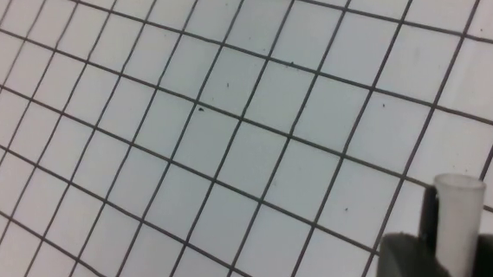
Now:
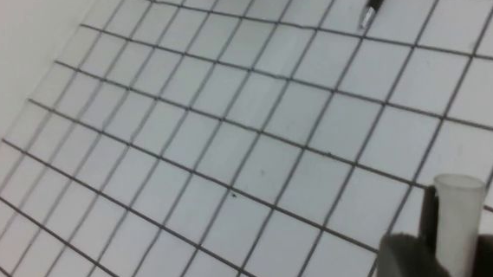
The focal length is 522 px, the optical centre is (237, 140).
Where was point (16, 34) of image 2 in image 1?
out of view
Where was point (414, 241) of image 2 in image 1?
on the gripper
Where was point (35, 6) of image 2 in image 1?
out of view
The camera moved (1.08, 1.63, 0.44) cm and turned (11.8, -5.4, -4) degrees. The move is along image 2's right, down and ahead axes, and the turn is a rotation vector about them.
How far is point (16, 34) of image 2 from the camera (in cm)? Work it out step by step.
In image 1: out of view, so can't triangulate
Estimated depth ≈ 51.2 cm
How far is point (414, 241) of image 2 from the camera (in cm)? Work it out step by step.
In image 1: it moves with the camera, so can't triangulate
Estimated depth ≈ 10.6 cm
